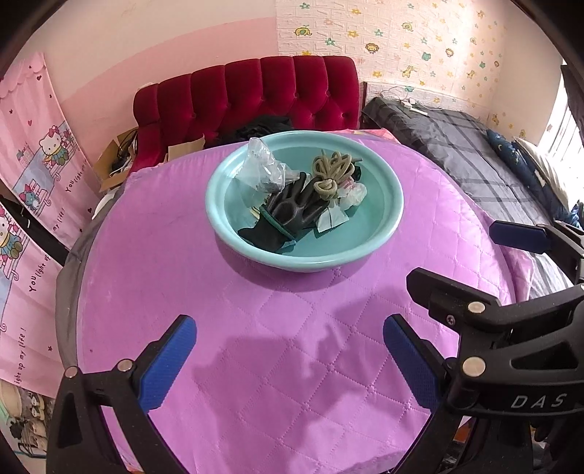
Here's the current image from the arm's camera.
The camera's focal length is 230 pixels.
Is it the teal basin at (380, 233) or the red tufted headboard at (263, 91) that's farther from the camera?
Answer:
The red tufted headboard.
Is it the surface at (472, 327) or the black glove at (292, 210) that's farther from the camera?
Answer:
The black glove at (292, 210).
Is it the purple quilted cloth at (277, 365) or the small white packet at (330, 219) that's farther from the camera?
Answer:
The small white packet.
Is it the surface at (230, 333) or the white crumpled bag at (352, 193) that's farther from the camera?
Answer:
The white crumpled bag at (352, 193).
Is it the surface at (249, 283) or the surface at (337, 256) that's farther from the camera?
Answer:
The surface at (249, 283).
